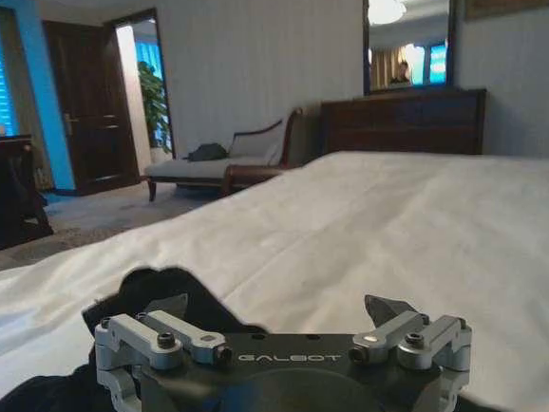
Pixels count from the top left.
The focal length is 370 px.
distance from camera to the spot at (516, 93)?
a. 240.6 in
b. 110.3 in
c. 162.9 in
b
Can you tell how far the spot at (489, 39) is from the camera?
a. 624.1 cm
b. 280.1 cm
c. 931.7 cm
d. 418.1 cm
b
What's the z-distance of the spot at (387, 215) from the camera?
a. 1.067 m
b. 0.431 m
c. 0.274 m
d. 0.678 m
d
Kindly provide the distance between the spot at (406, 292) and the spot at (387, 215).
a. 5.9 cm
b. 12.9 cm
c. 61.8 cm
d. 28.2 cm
d
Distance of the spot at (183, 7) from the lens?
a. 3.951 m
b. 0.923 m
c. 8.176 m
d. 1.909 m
a
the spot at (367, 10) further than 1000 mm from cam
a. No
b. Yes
b
